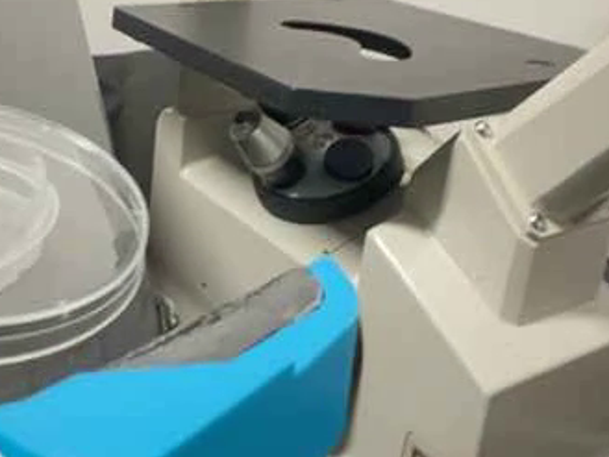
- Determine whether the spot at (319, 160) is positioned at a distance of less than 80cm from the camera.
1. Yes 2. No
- 1
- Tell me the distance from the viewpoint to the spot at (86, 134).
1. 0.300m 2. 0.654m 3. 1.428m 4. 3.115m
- 1
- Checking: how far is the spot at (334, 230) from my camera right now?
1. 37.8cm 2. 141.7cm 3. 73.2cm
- 1
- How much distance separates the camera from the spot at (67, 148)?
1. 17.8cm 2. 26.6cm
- 2
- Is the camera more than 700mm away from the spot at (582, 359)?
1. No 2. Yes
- 1
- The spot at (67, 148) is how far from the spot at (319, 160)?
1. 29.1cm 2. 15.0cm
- 2
